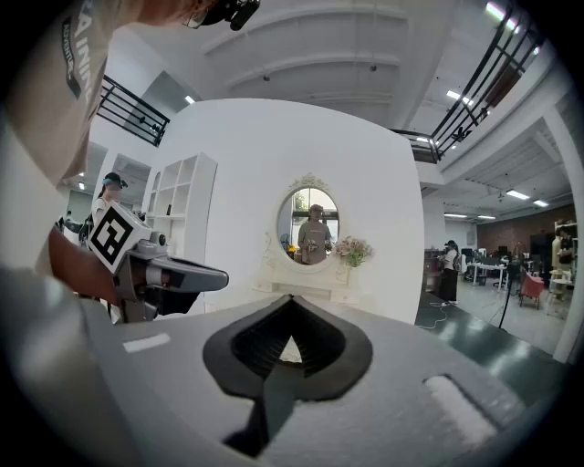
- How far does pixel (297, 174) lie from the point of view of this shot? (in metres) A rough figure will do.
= 1.02
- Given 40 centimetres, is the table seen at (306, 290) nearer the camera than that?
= no
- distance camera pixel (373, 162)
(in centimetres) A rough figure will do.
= 91
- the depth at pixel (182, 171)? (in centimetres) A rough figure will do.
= 114
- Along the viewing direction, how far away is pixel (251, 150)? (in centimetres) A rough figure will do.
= 118
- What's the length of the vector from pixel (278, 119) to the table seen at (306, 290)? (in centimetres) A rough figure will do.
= 154
